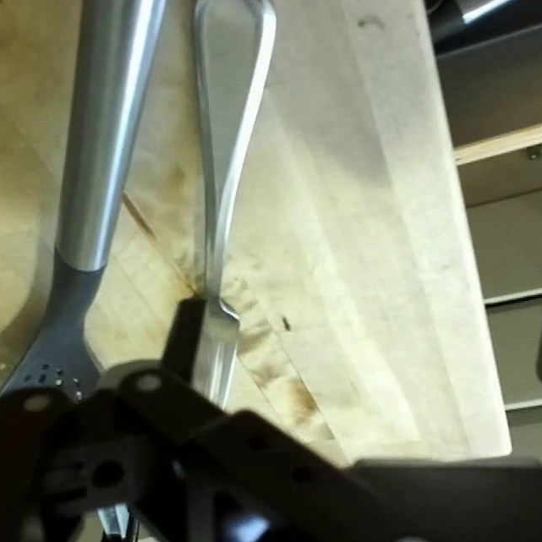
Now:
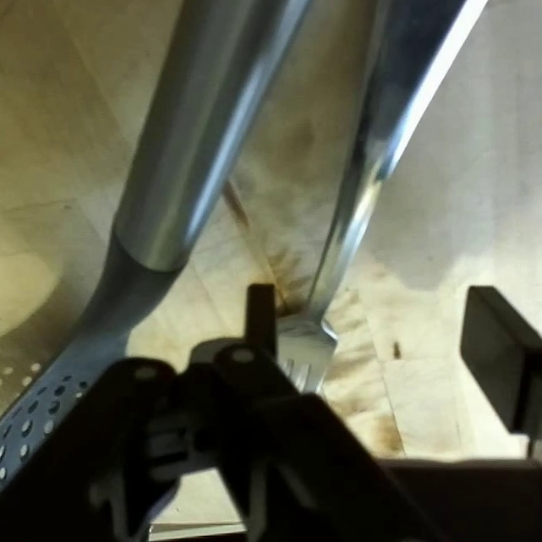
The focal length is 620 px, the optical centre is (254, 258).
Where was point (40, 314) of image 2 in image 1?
[19, 317]
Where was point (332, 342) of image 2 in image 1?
[236, 322]
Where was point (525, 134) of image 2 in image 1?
[319, 161]
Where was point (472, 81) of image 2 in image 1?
[274, 132]
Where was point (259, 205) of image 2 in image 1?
[159, 222]
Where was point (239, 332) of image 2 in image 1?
[168, 319]
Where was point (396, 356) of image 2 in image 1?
[287, 328]
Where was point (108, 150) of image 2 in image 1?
[50, 194]
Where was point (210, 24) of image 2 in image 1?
[87, 117]
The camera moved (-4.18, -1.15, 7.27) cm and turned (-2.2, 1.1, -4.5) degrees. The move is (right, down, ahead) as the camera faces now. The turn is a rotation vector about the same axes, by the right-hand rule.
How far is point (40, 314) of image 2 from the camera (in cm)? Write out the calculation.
Match in image 1: (19, 317)
Lens distortion: small
Corrected for the turn = (19, 317) rotated by (2.2, -1.1, 4.5) degrees = (3, 274)
Disparity in y = 274 - 314 = -40 px
Pixels from centre = 274 - 258 = 16 px
Depth = (focal length * move down - pixels from centre * move ahead) / disparity = (620 * (-1.15) - 16 * 7.27) / (-40) = (-713 - 116.32) / (-40) = -829.32 / (-40) = 20.7 cm
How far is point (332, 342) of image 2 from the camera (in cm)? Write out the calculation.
Match in image 1: (236, 322)
Lens distortion: small
Corrected for the turn = (236, 322) rotated by (2.2, -1.1, 4.5) degrees = (220, 296)
Disparity in x = 220 - 332 = -112 px
Pixels from centre = 220 - 254 = -34 px
Depth = (focal length * move right - pixels from centre * move ahead) / disparity = (620 * (-4.18) - (-34) * 7.27) / (-112) = (-2591.6 - (-247.18)) / (-112) = -2344.42 / (-112) = 20.9 cm
